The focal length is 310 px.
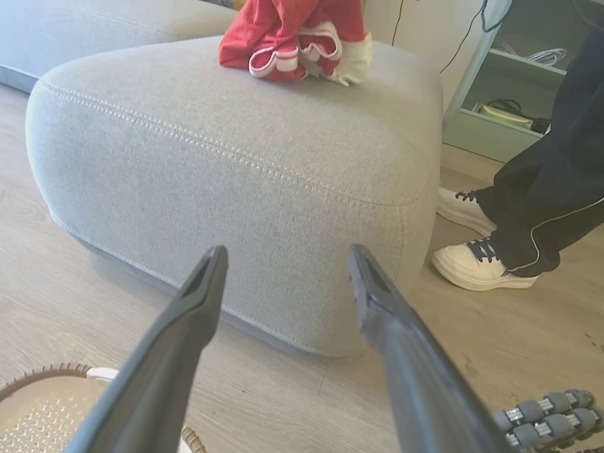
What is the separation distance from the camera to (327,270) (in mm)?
320

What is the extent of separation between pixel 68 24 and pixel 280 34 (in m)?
0.737

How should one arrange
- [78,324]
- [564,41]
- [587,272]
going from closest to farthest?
1. [78,324]
2. [587,272]
3. [564,41]

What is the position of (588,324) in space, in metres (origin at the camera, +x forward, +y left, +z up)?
(0.728, -0.687, -0.236)

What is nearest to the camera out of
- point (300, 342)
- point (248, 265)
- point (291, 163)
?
point (291, 163)

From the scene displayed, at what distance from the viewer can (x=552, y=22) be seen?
1.136 metres

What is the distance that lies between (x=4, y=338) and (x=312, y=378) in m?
0.464

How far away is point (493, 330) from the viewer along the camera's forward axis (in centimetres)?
65.8

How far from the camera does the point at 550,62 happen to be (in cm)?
120.9

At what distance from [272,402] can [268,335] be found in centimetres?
10.8

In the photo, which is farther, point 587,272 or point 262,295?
point 587,272

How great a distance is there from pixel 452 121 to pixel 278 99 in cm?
131.3

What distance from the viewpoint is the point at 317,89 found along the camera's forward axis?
0.418m

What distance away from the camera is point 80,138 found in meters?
0.359

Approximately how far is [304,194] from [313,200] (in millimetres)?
11

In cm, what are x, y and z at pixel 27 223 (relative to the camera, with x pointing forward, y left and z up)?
(59.6, 55.2, 0.6)

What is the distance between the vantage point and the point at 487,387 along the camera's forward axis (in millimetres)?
548

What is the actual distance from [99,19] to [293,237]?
802 millimetres

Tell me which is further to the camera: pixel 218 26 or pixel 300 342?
pixel 218 26

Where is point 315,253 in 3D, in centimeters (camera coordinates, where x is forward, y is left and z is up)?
(31.5, -1.3, -2.7)

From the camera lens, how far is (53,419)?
0.320 meters

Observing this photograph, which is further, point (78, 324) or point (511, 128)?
point (511, 128)

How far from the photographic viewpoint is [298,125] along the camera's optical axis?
34.0 cm
